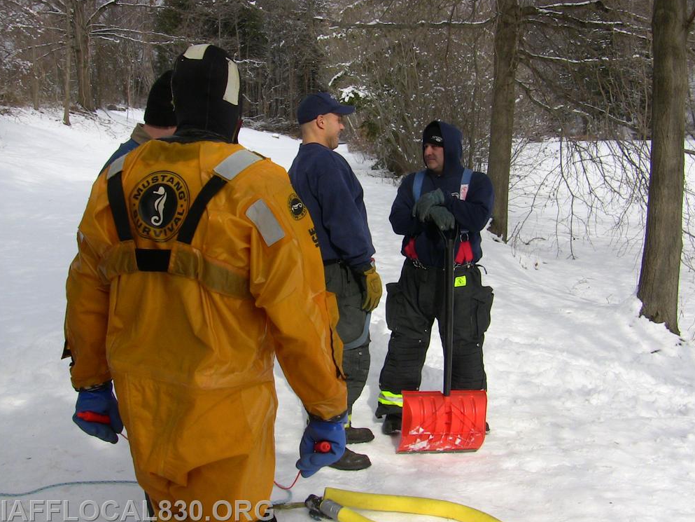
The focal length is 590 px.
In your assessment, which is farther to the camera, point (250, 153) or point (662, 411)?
point (662, 411)

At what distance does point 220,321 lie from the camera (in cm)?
160

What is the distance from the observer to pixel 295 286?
160 centimetres

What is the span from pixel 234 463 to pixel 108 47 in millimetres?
31979

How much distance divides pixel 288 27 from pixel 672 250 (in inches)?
351

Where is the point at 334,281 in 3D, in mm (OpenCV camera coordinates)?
(-70, 107, 3087)

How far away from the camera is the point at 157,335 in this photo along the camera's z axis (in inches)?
63.6

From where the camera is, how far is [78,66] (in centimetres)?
2359

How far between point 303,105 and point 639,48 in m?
6.60

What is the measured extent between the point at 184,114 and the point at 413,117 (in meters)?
14.2

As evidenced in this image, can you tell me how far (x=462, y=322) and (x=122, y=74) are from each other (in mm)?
33889

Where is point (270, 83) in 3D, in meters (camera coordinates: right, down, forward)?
(-5.43, -12.54, 41.30)

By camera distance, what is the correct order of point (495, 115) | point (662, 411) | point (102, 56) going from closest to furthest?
point (662, 411)
point (495, 115)
point (102, 56)

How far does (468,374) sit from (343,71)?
1494cm

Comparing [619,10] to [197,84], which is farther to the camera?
[619,10]

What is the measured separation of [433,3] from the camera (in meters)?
9.10

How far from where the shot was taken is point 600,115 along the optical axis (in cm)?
890

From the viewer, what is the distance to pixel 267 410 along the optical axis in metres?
1.69

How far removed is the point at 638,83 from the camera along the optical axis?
7.96m

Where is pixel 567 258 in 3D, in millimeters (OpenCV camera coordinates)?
(4168, -40, 11043)

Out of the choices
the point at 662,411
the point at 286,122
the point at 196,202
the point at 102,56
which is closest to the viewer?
the point at 196,202

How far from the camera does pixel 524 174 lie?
52.7ft

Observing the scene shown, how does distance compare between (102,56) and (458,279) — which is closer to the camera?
(458,279)
